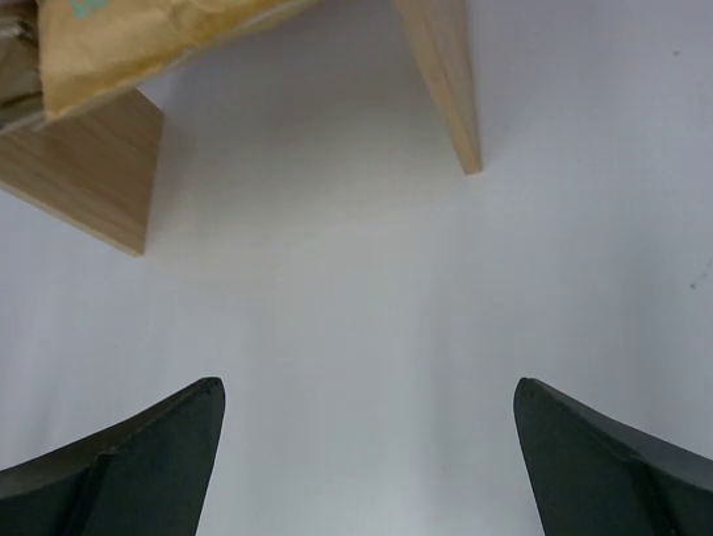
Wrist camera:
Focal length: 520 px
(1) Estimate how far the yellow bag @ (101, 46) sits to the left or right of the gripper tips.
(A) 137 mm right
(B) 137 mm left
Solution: B
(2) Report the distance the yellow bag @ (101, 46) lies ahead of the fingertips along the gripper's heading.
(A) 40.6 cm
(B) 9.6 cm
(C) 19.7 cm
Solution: C
